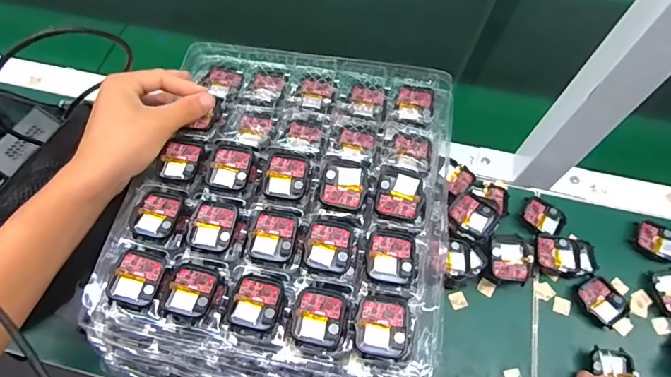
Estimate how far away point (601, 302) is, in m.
0.42
